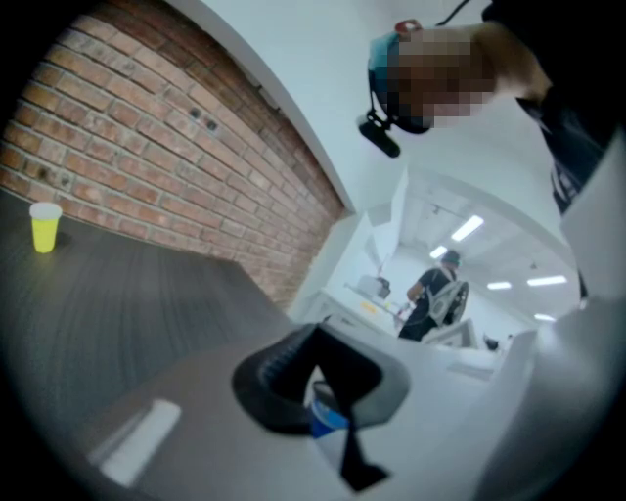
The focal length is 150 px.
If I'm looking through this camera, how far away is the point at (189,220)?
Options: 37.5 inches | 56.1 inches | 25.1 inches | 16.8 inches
16.8 inches

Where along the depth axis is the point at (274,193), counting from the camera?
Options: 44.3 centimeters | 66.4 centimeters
66.4 centimeters

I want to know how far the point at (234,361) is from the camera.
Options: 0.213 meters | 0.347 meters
0.213 meters

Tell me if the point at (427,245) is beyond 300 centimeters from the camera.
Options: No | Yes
Yes

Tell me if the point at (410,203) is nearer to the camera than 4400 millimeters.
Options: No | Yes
Yes

